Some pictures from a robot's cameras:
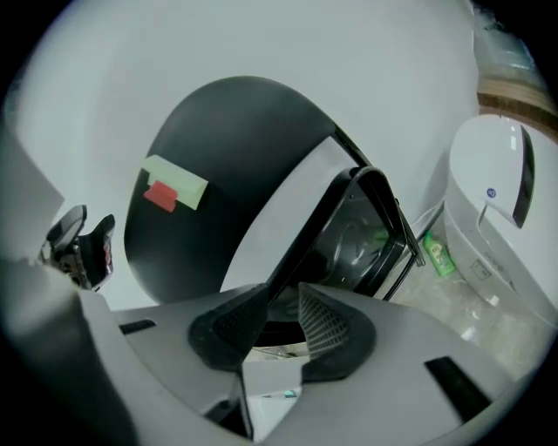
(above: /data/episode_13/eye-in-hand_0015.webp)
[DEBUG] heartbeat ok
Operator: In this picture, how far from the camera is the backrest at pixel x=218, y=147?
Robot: approximately 5.6 inches
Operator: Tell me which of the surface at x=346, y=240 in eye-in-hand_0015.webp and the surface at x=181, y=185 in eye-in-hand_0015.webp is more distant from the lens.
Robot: the surface at x=346, y=240 in eye-in-hand_0015.webp
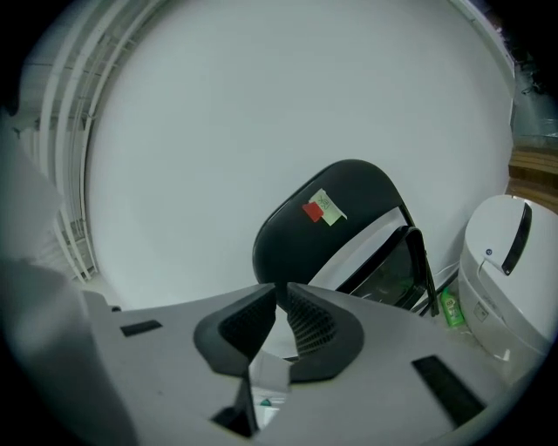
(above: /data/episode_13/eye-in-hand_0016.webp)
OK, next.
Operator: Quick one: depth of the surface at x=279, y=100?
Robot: approximately 12.4 inches
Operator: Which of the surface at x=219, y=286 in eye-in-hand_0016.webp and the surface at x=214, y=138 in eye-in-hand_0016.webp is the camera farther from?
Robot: the surface at x=219, y=286 in eye-in-hand_0016.webp
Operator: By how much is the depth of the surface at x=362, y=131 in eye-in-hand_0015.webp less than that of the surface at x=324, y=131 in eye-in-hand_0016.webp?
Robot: 3.9 inches
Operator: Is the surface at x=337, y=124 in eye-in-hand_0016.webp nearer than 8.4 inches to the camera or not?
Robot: nope
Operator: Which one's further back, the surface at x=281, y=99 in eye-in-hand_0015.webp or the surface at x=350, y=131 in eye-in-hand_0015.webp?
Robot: the surface at x=350, y=131 in eye-in-hand_0015.webp
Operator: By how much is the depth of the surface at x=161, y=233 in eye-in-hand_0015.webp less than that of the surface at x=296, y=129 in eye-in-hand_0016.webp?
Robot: 7.0 inches
